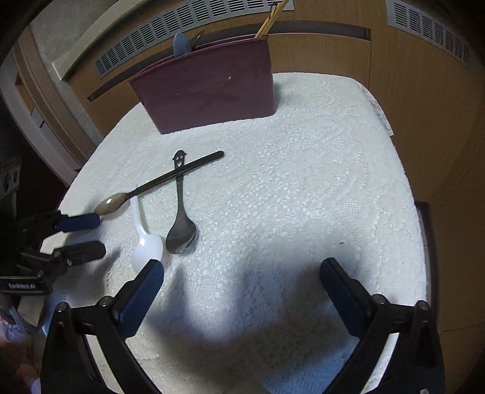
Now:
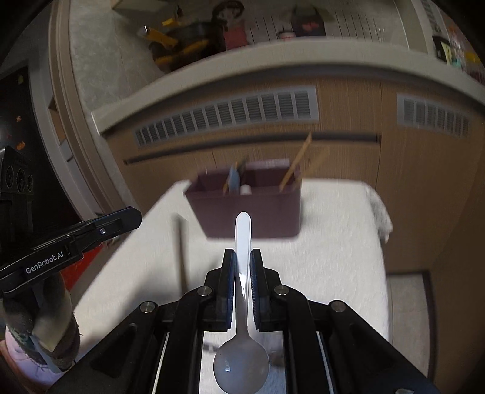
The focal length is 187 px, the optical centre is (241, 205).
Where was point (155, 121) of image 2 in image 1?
[113, 45]
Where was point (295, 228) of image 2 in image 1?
[268, 100]
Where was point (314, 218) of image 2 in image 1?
[295, 98]
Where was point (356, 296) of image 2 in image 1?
[368, 180]
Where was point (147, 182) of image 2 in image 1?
[112, 113]
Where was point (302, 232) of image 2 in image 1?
[279, 109]
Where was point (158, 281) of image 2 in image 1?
[103, 194]
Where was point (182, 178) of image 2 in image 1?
hidden
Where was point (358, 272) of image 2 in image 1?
[365, 152]
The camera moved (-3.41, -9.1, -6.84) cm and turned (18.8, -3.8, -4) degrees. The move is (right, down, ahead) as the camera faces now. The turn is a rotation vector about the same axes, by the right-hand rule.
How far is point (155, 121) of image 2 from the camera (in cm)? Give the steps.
In image 1: (113, 45)
Lens distortion: too large to triangulate
Estimated depth ≈ 48.7 cm
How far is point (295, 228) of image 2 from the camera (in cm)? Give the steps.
In image 1: (268, 100)
Lens distortion: too large to triangulate
Estimated depth ≈ 29.2 cm
